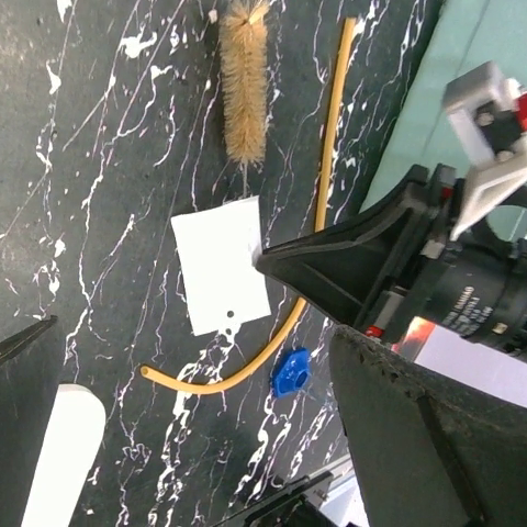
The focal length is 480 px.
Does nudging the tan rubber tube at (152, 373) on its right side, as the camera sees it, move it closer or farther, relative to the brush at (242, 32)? farther
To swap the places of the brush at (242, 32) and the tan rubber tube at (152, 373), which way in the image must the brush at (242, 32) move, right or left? left
